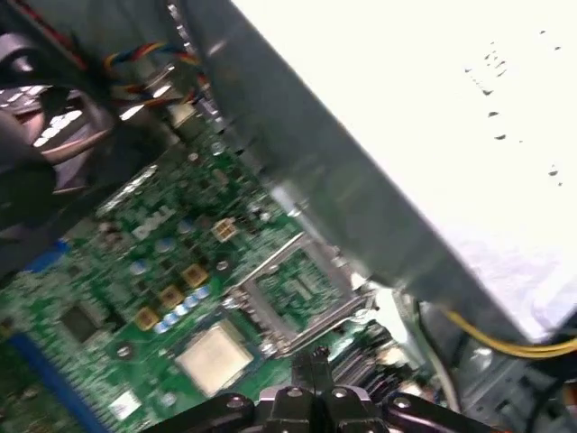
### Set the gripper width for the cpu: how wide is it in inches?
Something like 1.4 inches.

